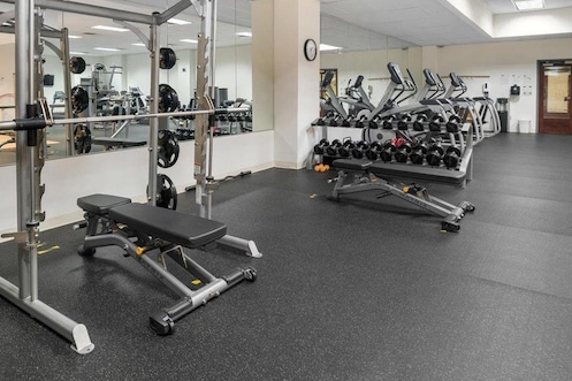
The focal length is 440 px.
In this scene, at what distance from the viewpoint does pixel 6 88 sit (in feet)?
9.67

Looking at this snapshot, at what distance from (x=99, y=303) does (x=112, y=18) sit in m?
1.76

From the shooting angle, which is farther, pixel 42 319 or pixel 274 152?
pixel 274 152

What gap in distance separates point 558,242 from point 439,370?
2.00m

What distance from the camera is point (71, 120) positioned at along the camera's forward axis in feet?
6.04

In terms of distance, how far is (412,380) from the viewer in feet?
5.36

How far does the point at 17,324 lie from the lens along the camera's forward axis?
1.99m

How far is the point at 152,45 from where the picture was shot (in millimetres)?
3014

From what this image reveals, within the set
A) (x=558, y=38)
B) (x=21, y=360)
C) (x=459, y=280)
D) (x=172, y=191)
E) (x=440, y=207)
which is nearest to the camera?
(x=21, y=360)

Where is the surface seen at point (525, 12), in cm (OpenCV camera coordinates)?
(499, -373, 926)

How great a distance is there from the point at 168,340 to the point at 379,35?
8879 mm

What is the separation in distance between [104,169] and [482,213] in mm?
3334

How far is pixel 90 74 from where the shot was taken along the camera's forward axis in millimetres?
4107

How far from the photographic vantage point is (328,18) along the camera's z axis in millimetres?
7132

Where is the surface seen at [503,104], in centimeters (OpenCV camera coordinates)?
(545, -218, 1121)

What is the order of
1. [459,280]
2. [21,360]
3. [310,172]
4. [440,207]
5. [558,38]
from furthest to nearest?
[558,38], [310,172], [440,207], [459,280], [21,360]

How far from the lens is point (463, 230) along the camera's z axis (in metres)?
3.43

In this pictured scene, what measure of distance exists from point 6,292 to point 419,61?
11522 millimetres

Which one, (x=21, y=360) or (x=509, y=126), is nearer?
(x=21, y=360)

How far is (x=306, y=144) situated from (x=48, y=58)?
3.47 m

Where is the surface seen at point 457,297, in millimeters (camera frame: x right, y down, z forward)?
(864, 538, 2295)

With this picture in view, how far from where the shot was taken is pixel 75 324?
6.10ft

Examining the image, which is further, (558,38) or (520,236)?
(558,38)
